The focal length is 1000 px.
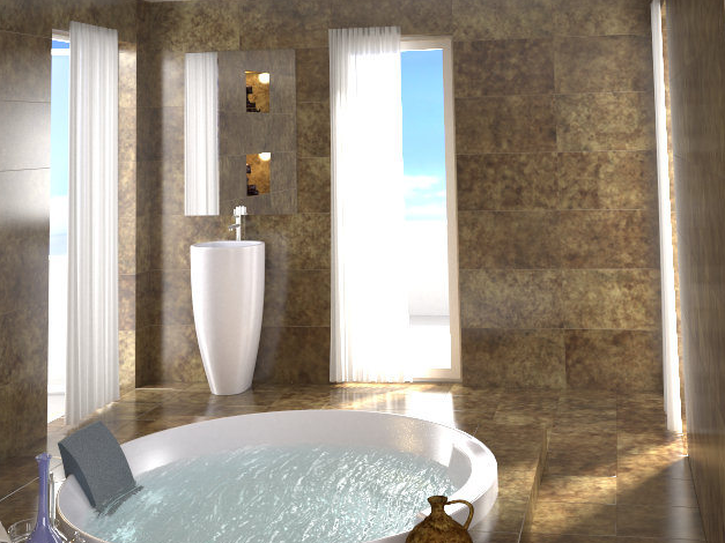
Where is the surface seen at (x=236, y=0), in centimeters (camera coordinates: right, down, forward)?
(-85, -178, 651)

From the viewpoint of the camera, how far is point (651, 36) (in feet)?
19.3

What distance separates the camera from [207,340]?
6.42 metres

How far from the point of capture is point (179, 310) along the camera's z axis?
6.88 meters

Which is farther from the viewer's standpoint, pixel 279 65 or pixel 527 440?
pixel 279 65

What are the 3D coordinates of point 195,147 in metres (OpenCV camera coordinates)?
(-1.10, -0.82, 6.70)

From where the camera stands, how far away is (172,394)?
6603mm

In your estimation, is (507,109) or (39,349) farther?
(507,109)

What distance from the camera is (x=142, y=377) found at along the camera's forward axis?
6.89m

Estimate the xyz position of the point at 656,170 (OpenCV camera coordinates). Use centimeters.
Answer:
(178, -59, 600)

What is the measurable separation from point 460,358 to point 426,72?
52.3 feet

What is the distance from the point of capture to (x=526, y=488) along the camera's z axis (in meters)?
4.32

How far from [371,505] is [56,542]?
4.13ft

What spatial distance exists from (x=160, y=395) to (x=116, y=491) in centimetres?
195

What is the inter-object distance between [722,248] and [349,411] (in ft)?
9.30

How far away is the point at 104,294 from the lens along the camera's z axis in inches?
245

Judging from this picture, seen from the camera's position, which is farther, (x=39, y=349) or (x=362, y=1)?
(x=362, y=1)

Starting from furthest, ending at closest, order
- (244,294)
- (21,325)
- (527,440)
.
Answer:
(244,294) → (21,325) → (527,440)

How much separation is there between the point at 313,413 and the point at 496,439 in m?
0.92

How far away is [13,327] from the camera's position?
544cm

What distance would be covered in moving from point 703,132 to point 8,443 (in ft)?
12.9

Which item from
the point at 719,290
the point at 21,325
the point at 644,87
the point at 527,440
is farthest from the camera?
the point at 644,87

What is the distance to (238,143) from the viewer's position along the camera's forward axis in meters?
6.63
